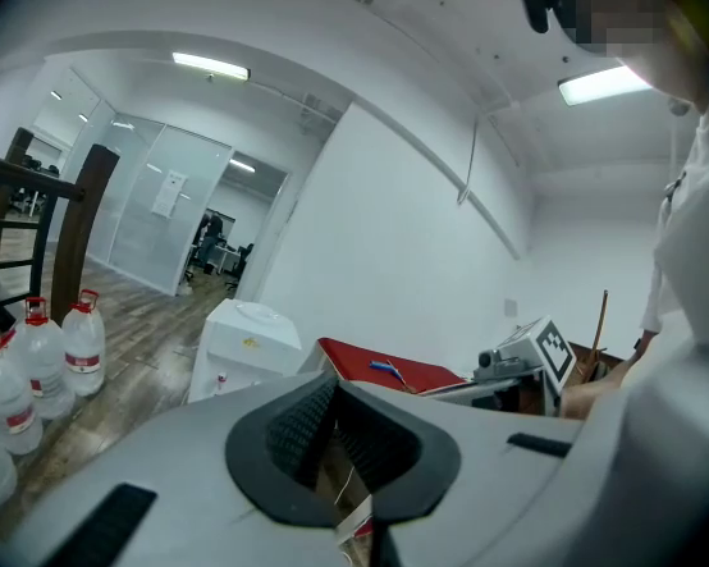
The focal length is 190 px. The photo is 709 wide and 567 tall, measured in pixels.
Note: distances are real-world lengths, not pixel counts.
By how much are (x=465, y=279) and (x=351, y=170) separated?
1.209 meters

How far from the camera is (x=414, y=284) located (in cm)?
126.2

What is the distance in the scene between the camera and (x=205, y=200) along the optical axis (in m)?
2.209

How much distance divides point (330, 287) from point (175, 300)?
253.4 cm

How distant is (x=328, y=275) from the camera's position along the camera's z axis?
1008 mm

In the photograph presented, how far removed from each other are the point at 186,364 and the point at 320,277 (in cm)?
133.8

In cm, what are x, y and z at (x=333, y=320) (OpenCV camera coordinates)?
(-11.6, 20.6, 105.2)

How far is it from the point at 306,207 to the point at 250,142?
2.589m

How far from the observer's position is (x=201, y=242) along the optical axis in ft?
12.904

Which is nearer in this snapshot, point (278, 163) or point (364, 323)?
point (364, 323)

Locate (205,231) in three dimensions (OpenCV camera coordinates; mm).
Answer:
(-3682, -1362, 3960)

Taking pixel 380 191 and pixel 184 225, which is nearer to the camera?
pixel 380 191

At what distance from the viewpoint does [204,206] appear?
221.2cm

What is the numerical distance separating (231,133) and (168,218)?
155.4 centimetres

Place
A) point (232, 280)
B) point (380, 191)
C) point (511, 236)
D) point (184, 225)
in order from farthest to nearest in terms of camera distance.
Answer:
point (232, 280) → point (184, 225) → point (511, 236) → point (380, 191)

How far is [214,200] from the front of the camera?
374.6 centimetres

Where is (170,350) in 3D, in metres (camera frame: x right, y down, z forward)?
(-1.537, 0.554, 1.166)

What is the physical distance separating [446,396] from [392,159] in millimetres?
1297

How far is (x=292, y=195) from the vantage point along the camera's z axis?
8.927 feet

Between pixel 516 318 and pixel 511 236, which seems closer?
pixel 511 236

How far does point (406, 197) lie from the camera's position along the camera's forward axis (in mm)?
1159

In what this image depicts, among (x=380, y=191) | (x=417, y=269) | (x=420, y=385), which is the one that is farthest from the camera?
(x=417, y=269)

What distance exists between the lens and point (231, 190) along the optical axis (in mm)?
3850
